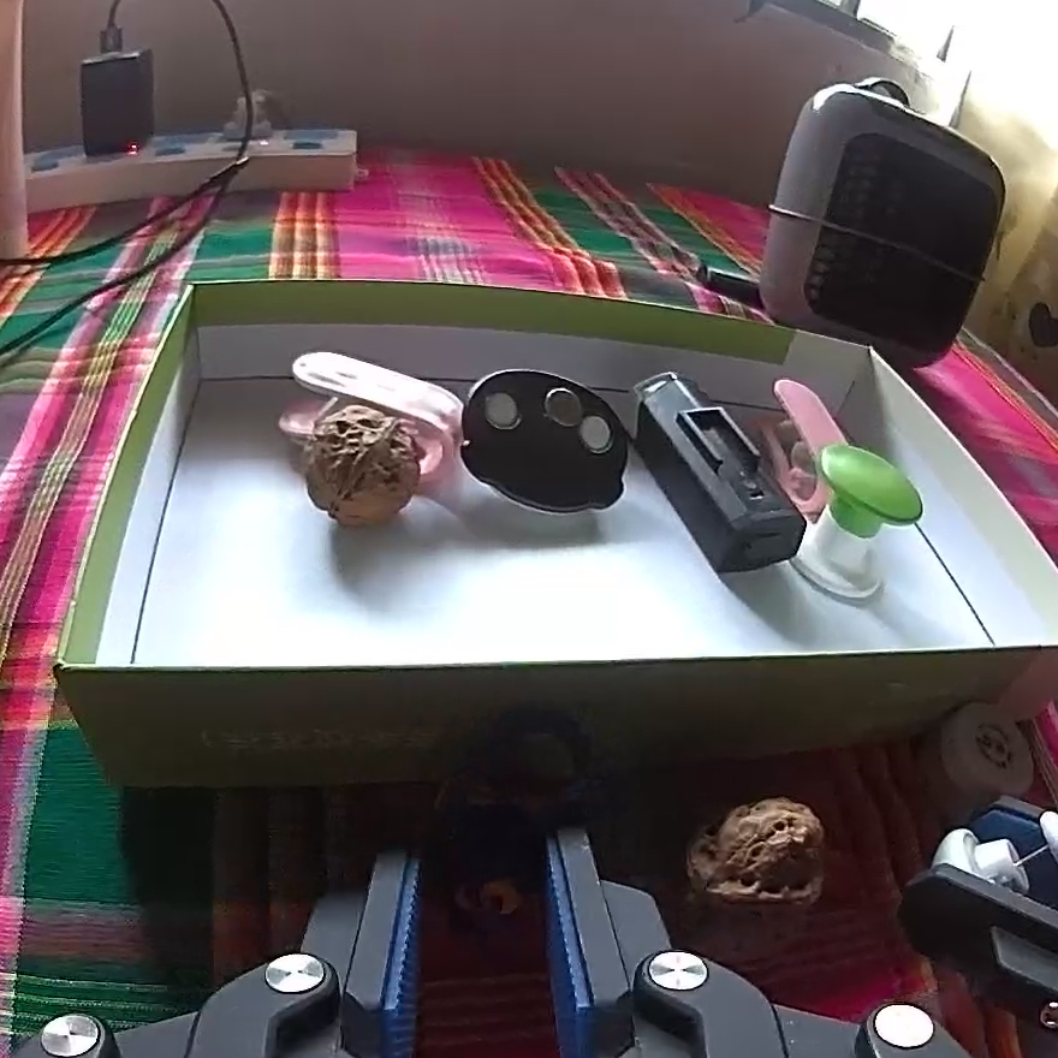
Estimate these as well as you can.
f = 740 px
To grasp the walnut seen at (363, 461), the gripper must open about 1.1 inches.
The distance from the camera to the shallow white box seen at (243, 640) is 6.0 inches.
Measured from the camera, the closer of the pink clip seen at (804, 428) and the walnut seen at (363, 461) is the walnut.
